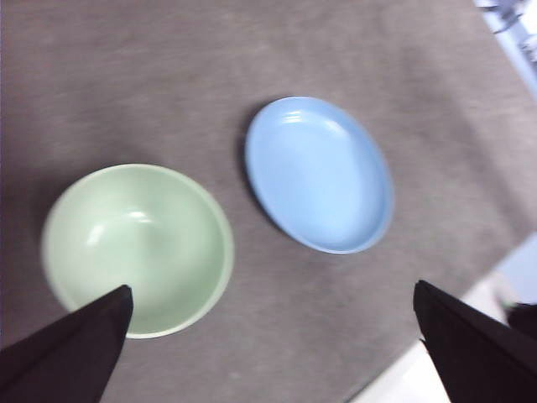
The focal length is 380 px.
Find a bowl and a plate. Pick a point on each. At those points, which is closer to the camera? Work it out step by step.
Bowl: pixel (138, 248), depth ~ 34.7 cm
Plate: pixel (319, 172), depth ~ 46.6 cm
Compare the depths: 34.7 < 46.6
Closer: bowl
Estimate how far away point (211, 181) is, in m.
0.403
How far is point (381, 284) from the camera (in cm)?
46.2
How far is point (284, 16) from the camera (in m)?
0.557
